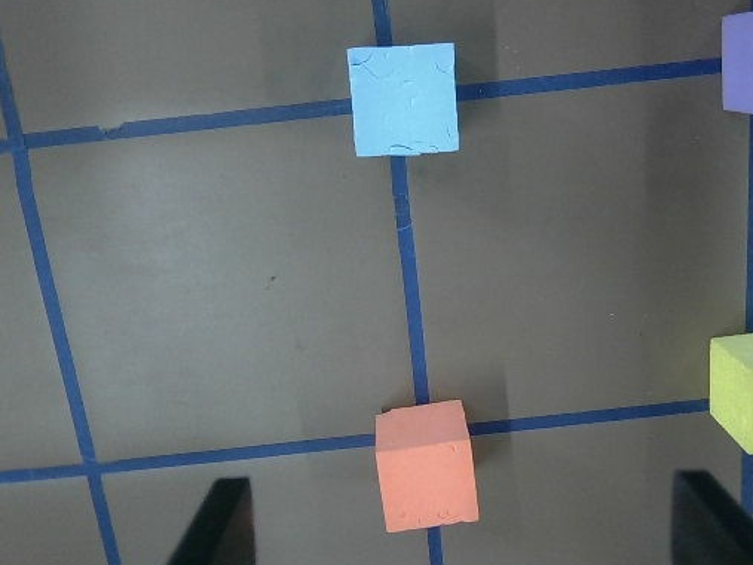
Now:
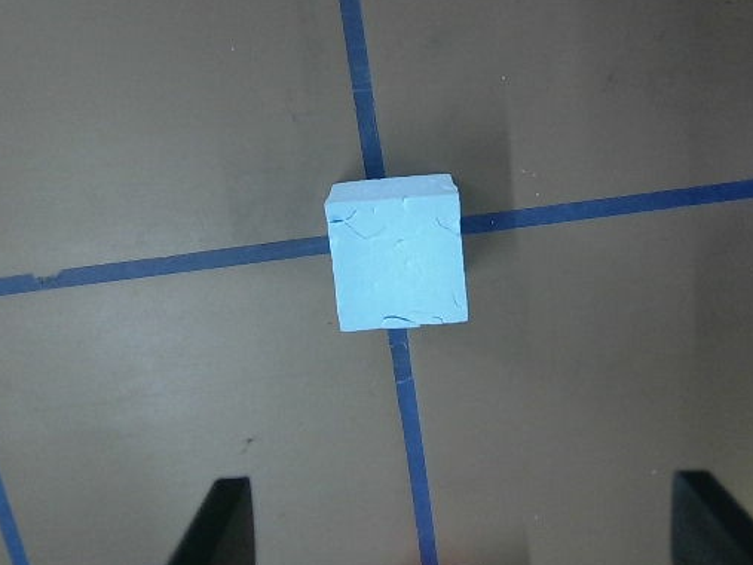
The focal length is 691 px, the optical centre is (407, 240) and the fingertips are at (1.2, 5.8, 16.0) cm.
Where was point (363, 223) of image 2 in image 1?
[377, 66]
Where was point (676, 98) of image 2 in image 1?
out of view
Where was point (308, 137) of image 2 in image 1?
[331, 14]
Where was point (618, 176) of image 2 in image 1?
[584, 54]
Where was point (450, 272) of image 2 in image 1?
[445, 109]
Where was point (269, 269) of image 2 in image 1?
[296, 127]
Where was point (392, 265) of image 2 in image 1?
[399, 101]
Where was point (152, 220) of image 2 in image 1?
[200, 82]
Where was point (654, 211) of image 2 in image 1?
[613, 85]
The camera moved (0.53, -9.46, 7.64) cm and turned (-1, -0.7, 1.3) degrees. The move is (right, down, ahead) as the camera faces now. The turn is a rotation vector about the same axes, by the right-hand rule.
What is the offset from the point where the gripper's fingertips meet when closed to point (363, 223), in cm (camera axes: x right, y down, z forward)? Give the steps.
In image 1: (377, 66)
Lens distortion: small
Corrected for the turn = (377, 66) rotated by (1, 0.7, -1.3) degrees = (381, 54)
Shift in y = 54 - 223 = -169 px
Pixels from centre = 54 - 240 = -186 px
Depth = (focal length * move down - pixels from centre * move ahead) / shift = (691 * (-9.46) - (-186) * 7.64) / (-169) = (-6536.86 - (-1421.04)) / (-169) = -5115.82 / (-169) = 30.3 cm
Right of the camera = (x - centre x) * depth / focal length = (363 - 407) * 30.3 / 691 = -1.9 cm
Down from the camera = (y - centre y) * depth / focal length = (223 - 240) * 30.3 / 691 = -0.7 cm
Offset = (right, down, depth) - fingertips = (-1.9, -0.7, 30.3) - (1.2, 5.8, 16.0) = (-3.1, -6.5, 14.3) cm
If I closed now, would that point be between the fingertips? no
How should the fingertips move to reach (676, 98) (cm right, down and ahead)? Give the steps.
In image 1: out of view, so can't triangulate
Estimated depth ≈ 34.8 cm
Right of the camera = (x - centre x) * depth / focal length = (676 - 407) * 34.8 / 691 = 13.5 cm
Down from the camera = (y - centre y) * depth / focal length = (98 - 240) * 34.8 / 691 = -7.2 cm
Offset = (right, down, depth) - fingertips = (13.5, -7.2, 34.8) - (1.2, 5.8, 16.0) = (12.3, -13.0, 18.8) cm
If I closed now, would that point be between the fingertips? no
